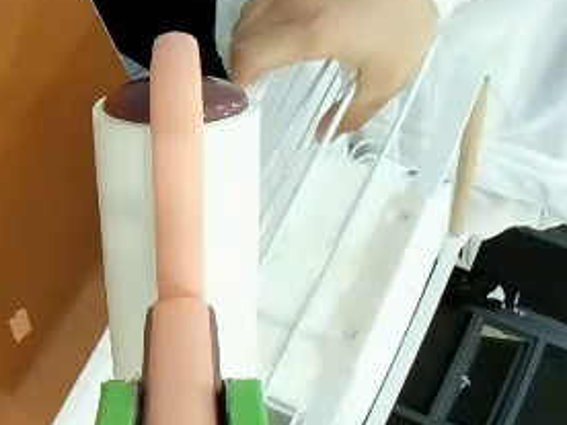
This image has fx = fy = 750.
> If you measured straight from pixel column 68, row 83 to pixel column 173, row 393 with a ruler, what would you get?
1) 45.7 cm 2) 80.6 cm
1)
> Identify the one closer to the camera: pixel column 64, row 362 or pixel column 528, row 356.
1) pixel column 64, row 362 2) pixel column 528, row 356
1)
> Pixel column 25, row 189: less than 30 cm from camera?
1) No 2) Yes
1)
